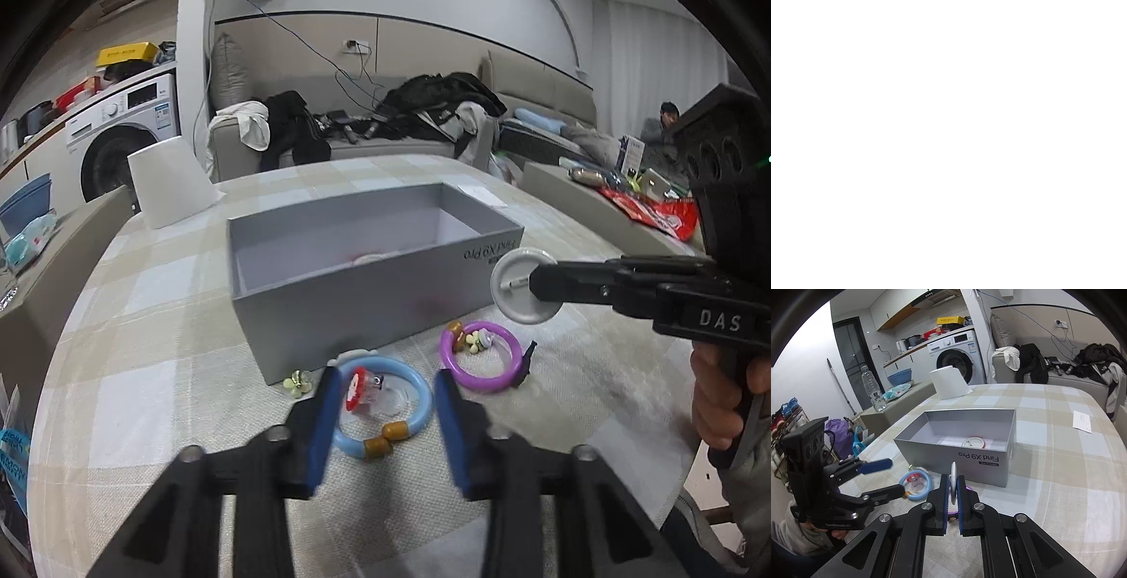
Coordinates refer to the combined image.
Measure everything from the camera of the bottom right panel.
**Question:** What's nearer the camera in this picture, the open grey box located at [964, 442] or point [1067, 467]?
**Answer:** point [1067, 467]

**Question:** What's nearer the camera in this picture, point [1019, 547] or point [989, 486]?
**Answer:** point [1019, 547]

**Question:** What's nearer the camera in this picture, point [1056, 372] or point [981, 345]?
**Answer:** point [1056, 372]

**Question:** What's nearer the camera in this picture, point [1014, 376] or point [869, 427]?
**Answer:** point [869, 427]

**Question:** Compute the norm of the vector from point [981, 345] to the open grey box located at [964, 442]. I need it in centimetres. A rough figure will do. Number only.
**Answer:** 131

